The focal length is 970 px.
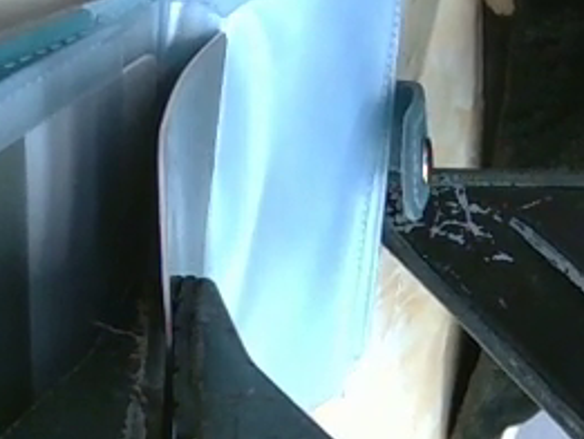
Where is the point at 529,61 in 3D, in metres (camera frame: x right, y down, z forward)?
(0.070, -0.047, 0.298)

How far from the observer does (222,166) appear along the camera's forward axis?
0.539 feet

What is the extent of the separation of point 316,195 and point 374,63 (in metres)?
0.03

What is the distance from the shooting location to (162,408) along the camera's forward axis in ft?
0.31

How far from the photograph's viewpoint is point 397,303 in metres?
0.30

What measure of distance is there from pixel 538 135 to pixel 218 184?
0.18 m

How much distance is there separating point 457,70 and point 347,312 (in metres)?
0.11

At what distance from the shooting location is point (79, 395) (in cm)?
9.4

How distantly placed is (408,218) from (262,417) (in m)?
0.13

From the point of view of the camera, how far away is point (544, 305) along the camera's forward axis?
0.689 ft

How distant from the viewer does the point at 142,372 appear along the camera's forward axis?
0.10 metres

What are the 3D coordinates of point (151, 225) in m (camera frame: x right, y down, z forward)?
(-0.022, 0.001, 0.145)

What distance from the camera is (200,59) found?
0.15 meters

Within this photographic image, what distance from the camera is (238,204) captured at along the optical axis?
0.565ft

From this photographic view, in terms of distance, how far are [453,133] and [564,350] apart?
11.3 cm

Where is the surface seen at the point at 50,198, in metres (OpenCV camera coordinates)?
(-0.031, -0.003, 0.121)

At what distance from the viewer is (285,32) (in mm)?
169
